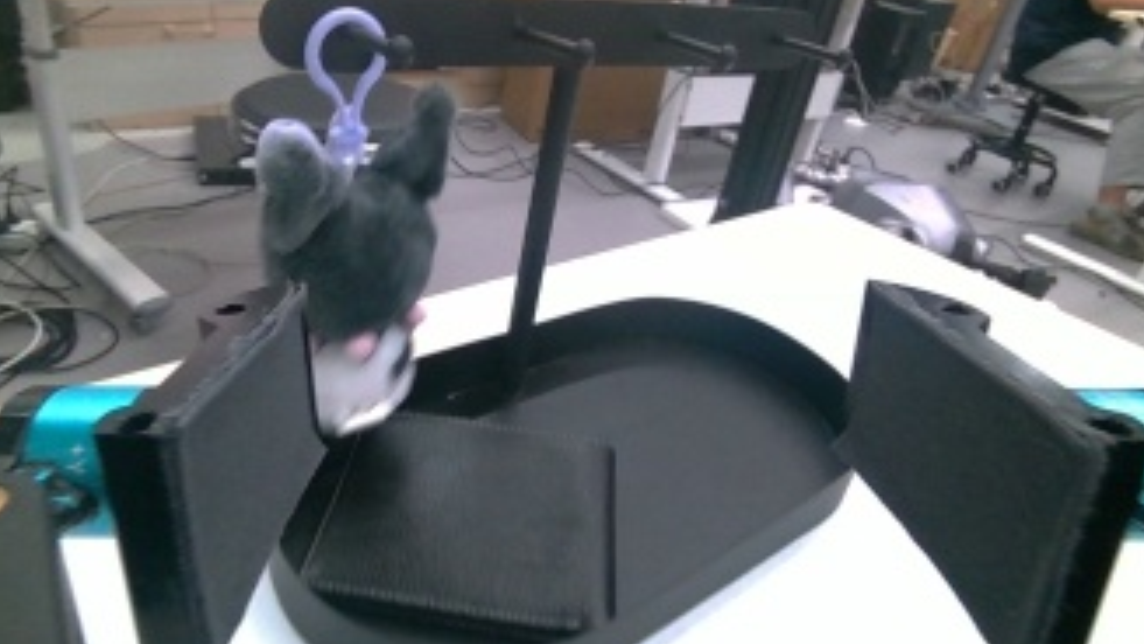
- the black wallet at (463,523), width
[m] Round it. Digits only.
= 0.11
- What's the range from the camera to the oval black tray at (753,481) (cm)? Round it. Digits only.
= 36
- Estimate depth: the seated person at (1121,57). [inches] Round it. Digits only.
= 102
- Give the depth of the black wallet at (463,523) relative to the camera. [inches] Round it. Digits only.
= 12
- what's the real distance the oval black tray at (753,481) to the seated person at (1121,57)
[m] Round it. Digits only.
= 3.13
